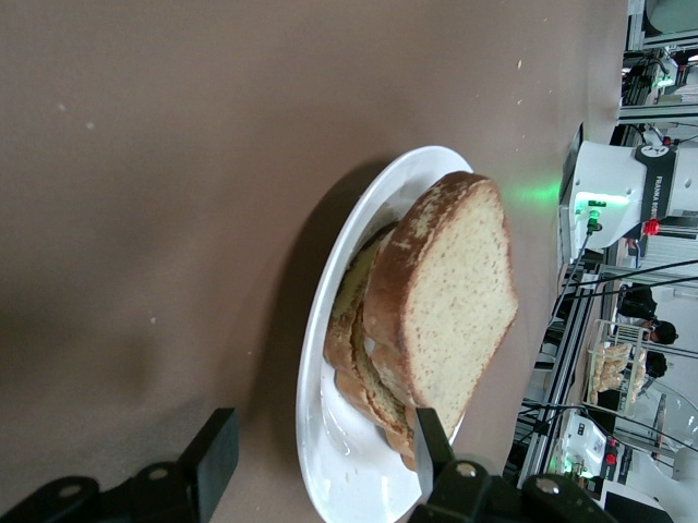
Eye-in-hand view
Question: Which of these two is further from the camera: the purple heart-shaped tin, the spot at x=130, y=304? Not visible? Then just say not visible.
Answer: not visible

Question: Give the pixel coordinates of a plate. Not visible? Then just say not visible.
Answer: x=327, y=435

